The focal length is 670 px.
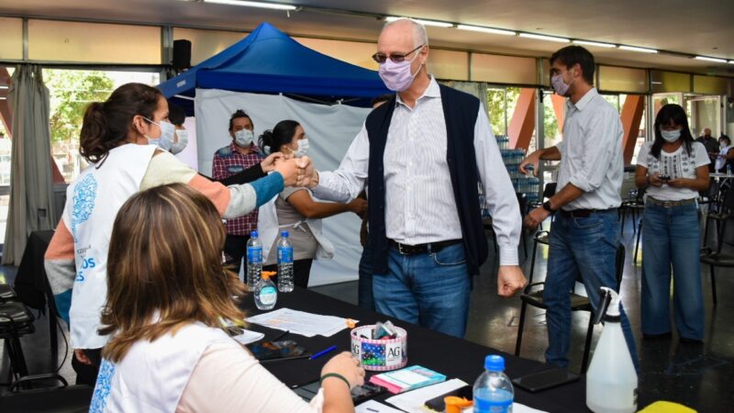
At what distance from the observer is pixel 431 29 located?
10406 mm

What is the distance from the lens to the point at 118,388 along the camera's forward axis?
45.6 inches

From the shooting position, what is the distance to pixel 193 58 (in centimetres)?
953

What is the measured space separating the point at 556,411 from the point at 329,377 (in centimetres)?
52

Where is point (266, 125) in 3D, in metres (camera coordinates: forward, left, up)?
(5.88, 0.89, 0.72)

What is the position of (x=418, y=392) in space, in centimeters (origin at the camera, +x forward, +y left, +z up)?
(154, -12, -43)

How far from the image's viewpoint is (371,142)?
8.18 feet

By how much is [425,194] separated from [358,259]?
4.34 meters

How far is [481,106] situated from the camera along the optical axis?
240cm

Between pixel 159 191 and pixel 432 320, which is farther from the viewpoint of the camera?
pixel 432 320

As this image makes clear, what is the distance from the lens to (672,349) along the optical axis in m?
4.09

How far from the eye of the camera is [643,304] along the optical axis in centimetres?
435

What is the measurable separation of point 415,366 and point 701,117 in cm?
1847

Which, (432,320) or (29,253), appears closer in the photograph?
(432,320)

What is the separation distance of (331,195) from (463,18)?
7.64 meters

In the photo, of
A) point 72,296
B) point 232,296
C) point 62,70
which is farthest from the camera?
point 62,70

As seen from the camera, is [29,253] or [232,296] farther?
[29,253]

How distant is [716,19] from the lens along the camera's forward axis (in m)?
10.3

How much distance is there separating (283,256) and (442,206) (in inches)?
36.1

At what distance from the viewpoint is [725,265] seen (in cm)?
479

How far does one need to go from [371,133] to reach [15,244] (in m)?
7.21

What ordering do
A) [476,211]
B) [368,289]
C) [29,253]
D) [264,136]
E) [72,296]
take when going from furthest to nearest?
[264,136] → [29,253] → [368,289] → [476,211] → [72,296]

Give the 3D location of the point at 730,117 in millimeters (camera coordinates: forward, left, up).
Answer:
(17703, -9680, 2380)
